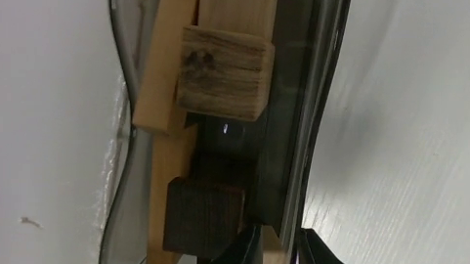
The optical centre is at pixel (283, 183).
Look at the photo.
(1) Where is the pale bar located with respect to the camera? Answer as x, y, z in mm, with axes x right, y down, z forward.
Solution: (-47, -52, 151)
